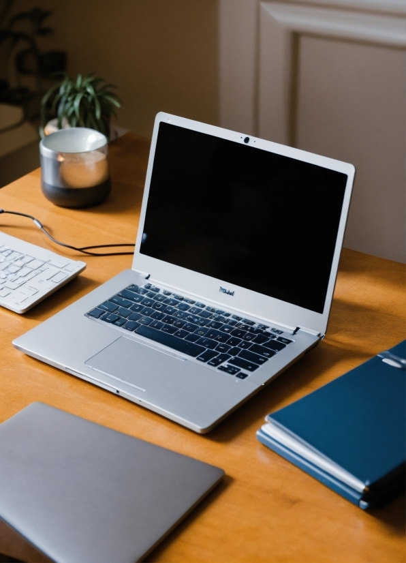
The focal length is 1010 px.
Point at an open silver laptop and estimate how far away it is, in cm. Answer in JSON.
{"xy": [209, 277], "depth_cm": 132.2}
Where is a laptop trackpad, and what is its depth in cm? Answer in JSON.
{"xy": [132, 362], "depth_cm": 122.5}
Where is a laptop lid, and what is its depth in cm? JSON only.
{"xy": [243, 221], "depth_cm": 129.0}
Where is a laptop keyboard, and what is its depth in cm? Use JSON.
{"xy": [193, 328], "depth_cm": 127.9}
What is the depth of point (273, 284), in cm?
127.4
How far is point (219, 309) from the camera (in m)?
1.31
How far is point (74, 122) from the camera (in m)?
1.69
